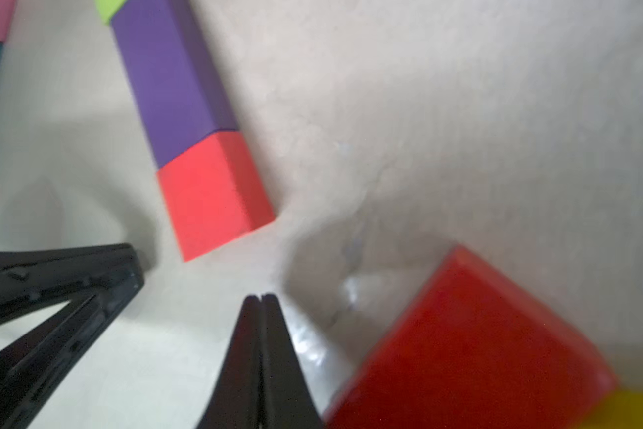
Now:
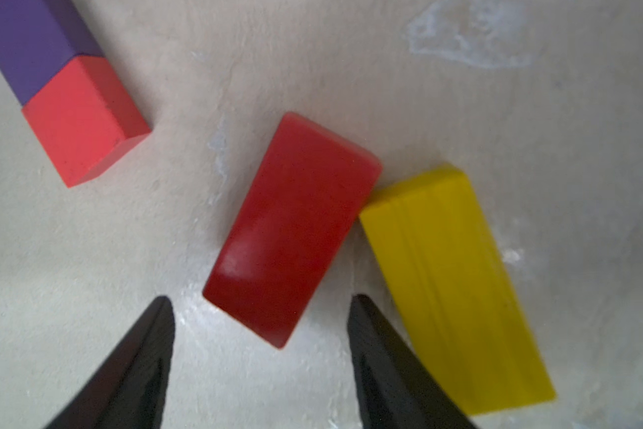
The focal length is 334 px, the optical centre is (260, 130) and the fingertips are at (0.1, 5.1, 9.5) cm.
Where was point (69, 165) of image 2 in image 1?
[190, 240]
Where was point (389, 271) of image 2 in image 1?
out of view
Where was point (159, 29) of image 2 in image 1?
[300, 111]
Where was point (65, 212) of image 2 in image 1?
[175, 275]
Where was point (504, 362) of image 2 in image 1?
out of view
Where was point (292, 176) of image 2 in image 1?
[461, 343]
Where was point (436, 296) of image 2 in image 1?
out of view
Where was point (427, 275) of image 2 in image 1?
out of view
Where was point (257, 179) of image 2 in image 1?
[408, 327]
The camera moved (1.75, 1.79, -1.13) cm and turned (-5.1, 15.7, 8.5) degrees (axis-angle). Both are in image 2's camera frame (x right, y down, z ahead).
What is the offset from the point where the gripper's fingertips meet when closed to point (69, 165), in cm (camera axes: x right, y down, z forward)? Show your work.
Match in image 1: (190, 240)
Lens distortion: small
With the camera's turn undone = (190, 240) rotated by (5.1, -15.7, -8.5) degrees = (107, 233)
Parallax in y = 233 - 165 = 68 px
Pixels from centre = 233 - 130 = 103 px
Depth = (focal length * move down - pixels from centre * move ahead) / parallax = (334 * 1.79 - 103 * (-1.13)) / 68 = (597.86 - (-116.39)) / 68 = 714.25 / 68 = 10.5 cm
Right of the camera = (x - centre x) * depth / focal length = (69 - 260) * 10.5 / 334 = -6.0 cm
Down from the camera = (y - centre y) * depth / focal length = (165 - 130) * 10.5 / 334 = 1.1 cm
From the fingertips = (right, down, depth) - fingertips = (-6.0, 1.1, 10.5) - (0.1, 5.1, 9.5) = (-6.1, -4.0, 1.0) cm
Would closing now pinch that exact spot? no
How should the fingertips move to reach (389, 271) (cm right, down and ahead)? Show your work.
Match in image 1: out of view, so can't triangulate
Estimated depth ~ 9.2 cm
Right of the camera ~ 3.5 cm
Down from the camera ~ 3.6 cm
From the fingertips = (right, down, depth) - fingertips = (3.5, 3.6, 9.2) - (0.1, 5.1, 9.5) = (3.4, -1.5, -0.3) cm
Would closing now pinch that exact spot? maybe
